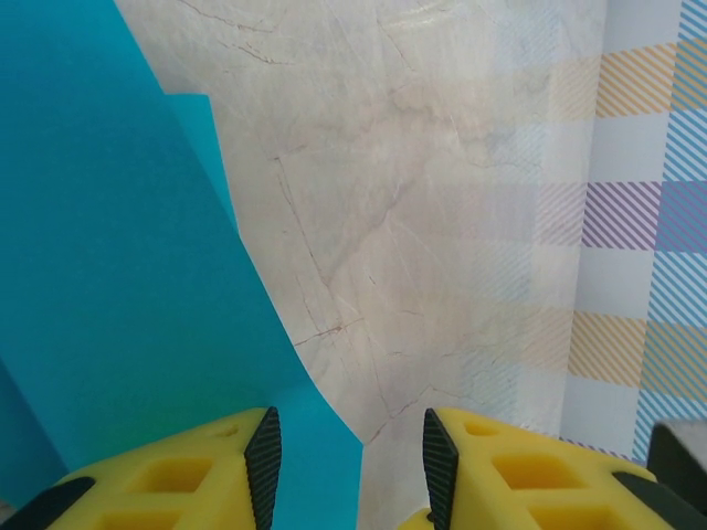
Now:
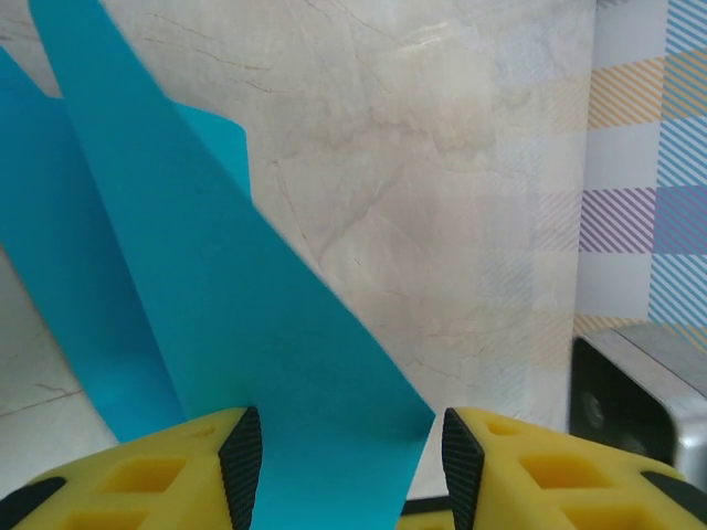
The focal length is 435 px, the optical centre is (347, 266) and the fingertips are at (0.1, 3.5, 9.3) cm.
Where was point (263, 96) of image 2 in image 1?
[262, 69]
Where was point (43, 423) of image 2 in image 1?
out of view
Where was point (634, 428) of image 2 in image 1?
out of view
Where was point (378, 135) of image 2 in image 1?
[399, 123]
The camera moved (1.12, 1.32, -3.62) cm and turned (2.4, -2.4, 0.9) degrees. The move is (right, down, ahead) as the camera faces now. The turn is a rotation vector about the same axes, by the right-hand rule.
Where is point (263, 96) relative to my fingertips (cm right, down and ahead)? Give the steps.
Match in image 1: (262, 69)
Lens distortion: small
Without the rotation = (262, 69) rotated by (-2.4, 2.4, -0.9) degrees = (279, 93)
Parallax in x = 279 - 263 = 16 px
Pixels from centre = 279 - 347 = -68 px
Depth = (focal length * move right - pixels from centre * move ahead) / parallax = (435 * 1.12 - (-68) * (-3.62)) / 16 = (487.2 - 246.16) / 16 = 241.04 / 16 = 15.1 cm
Right of the camera = (x - centre x) * depth / focal length = (263 - 347) * 15.1 / 435 = -2.9 cm
Down from the camera = (y - centre y) * depth / focal length = (96 - 266) * 15.1 / 435 = -5.9 cm
Offset = (right, down, depth) - fingertips = (-2.9, -5.9, 15.1) - (0.1, 3.5, 9.3) = (-3.0, -9.4, 5.8) cm
Between the fingers? no
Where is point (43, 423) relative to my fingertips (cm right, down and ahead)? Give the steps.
Match in image 1: out of view, so can't triangulate
Depth by eye ≈ 10.0 cm
Right of the camera = (x - centre x) * depth / focal length = (43 - 347) * 10.0 / 435 = -7.0 cm
Down from the camera = (y - centre y) * depth / focal length = (423 - 266) * 10.0 / 435 = 3.6 cm
Offset = (right, down, depth) - fingertips = (-7.0, 3.6, 10.0) - (0.1, 3.5, 9.3) = (-7.1, 0.1, 0.7) cm
Between the fingers? no
